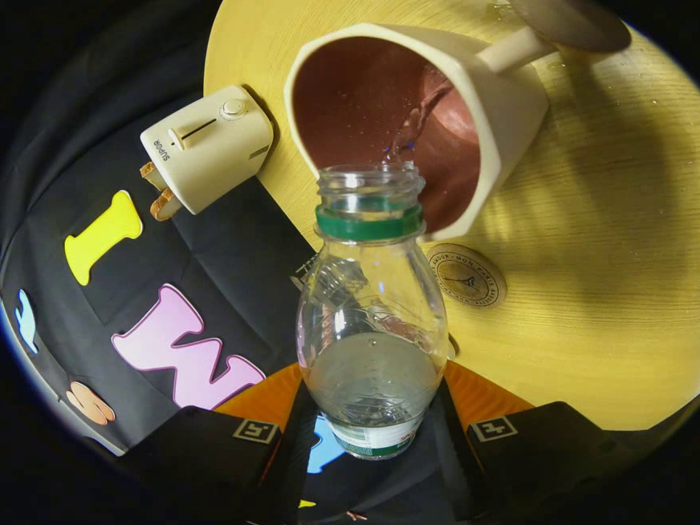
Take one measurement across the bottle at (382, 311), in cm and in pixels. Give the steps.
True span ≈ 5.0 cm
Edges: (297, 318), (444, 307)
Span in the image = √((444 - 297)² + (318 - 307)²) = 147 px
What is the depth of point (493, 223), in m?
0.197
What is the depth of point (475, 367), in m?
0.481
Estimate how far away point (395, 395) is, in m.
0.080
